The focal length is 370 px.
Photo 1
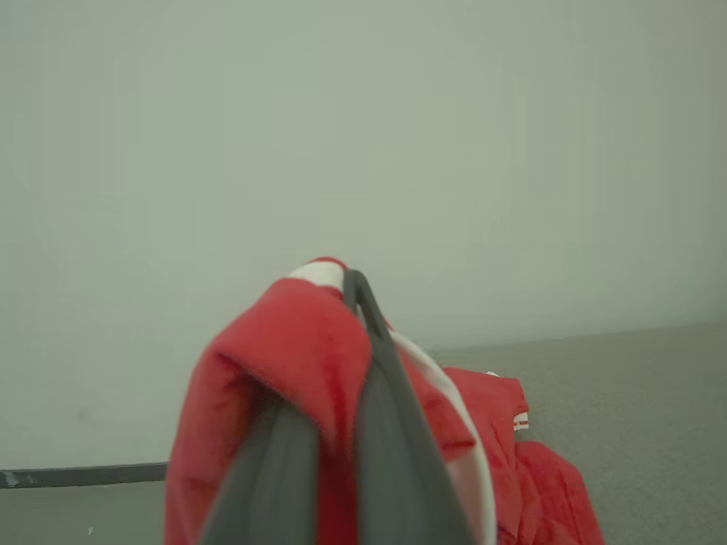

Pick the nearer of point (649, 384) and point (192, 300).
Point (649, 384)
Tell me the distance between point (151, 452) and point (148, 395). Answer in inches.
About 5.4 inches
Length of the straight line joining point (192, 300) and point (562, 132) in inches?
About 25.1 inches
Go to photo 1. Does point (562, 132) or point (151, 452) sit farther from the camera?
Point (151, 452)
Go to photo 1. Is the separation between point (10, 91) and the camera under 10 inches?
No
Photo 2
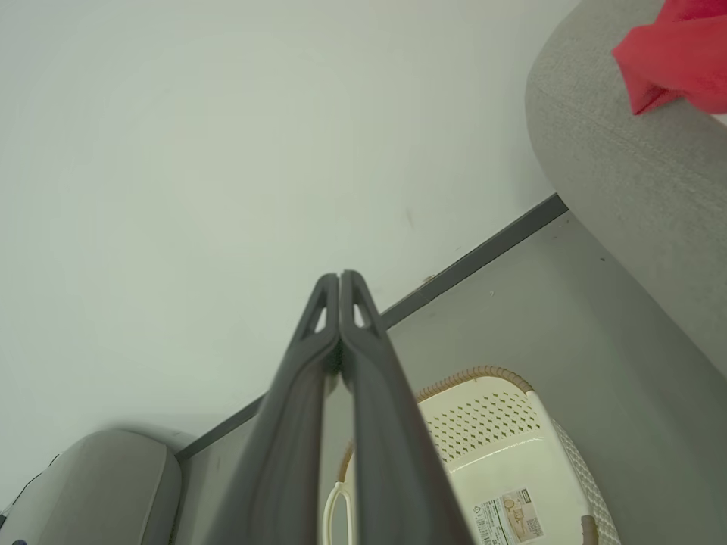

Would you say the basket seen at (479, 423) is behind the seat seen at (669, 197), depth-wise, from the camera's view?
Yes
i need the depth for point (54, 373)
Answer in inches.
About 34.0 inches
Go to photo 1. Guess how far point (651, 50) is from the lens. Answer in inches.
About 22.2 inches
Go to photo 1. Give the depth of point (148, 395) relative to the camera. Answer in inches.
About 25.9 inches
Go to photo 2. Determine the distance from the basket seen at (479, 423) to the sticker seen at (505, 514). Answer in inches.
About 4.4 inches
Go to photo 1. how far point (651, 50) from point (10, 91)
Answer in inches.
About 36.6 inches
